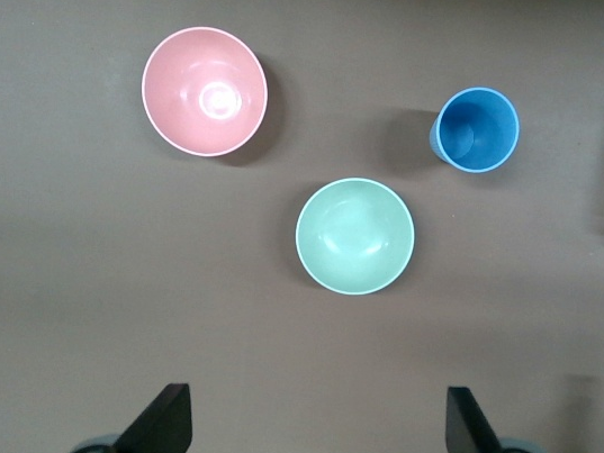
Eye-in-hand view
how much left or right till im lined up with the green bowl @ column 354, row 227
Measure in centimetres.

right: 1.9

Going 20 cm along the direction the fingers point: short of the green bowl @ column 354, row 227 still?

yep

